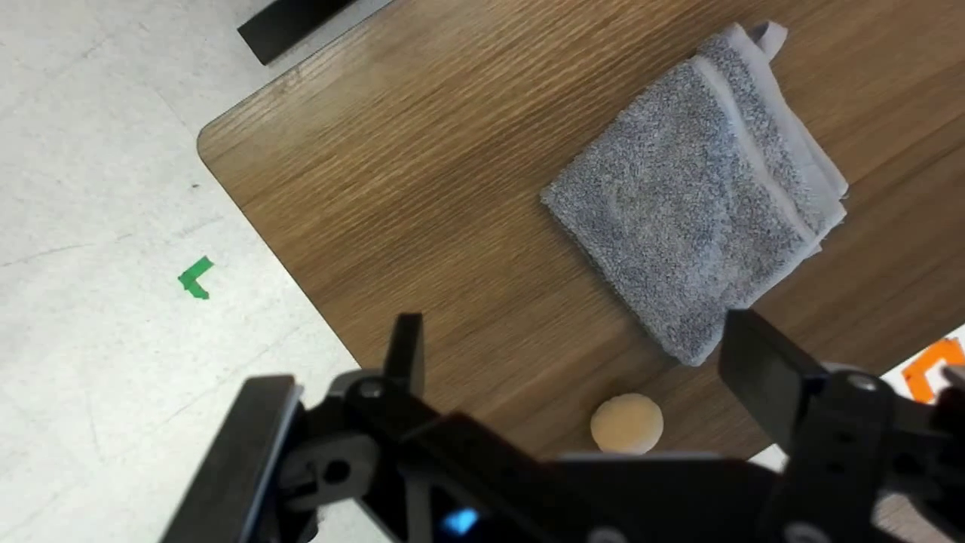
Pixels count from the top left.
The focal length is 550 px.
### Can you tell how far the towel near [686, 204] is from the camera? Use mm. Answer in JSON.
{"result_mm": 394}

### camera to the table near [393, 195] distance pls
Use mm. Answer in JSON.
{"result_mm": 380}

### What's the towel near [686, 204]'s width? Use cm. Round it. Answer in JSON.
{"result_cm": 17}

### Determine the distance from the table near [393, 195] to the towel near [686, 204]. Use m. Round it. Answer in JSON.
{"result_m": 0.21}

